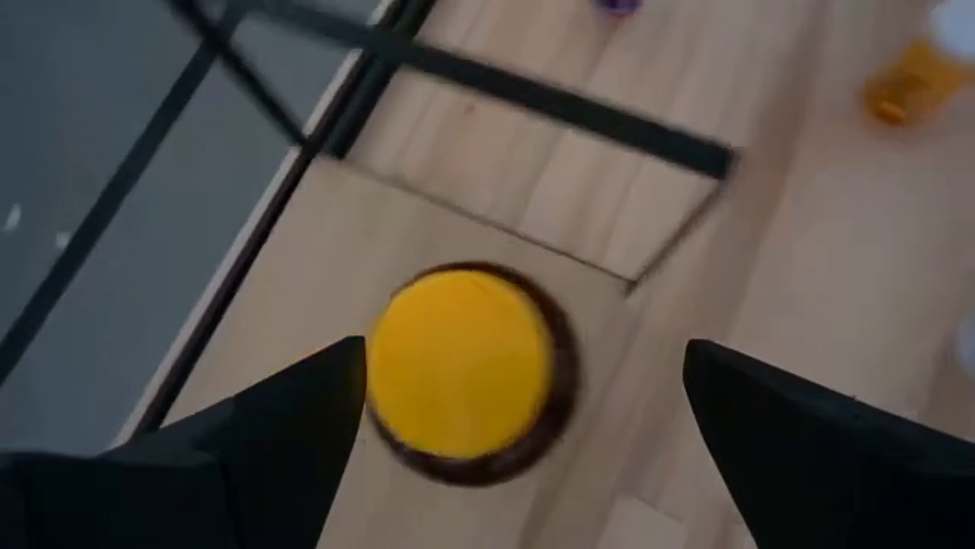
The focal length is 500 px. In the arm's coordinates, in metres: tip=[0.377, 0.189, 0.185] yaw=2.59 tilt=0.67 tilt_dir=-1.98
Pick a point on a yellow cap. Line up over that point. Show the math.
Yellow cap: at (462, 366)
Where the gripper would land: (537, 373)
Error right in the image ≈ -0.019 m
Error up in the image ≈ 0.002 m
Image right, in the arm's axes = (cos(yaw), sin(yaw)) = (cos(2.59), sin(2.59)) = (-0.852, 0.524)
Image up, in the arm's axes = (-sin(yaw), cos(yaw)) = (-0.524, -0.852)
Move = error right * image right + error up * image up = -0.019 * (-0.852, 0.524) + 0.002 * (-0.524, -0.852) = (0.015, -0.012) m
Target = tip + move = (0.377, 0.189) + (0.015, -0.012) = (0.392, 0.177) m
Length of the move = sqrt(0.015^2 + (-0.012)^2) = 0.019 m
Lined up already (within 0.02 m)? 0.019 < 0.02, so yes
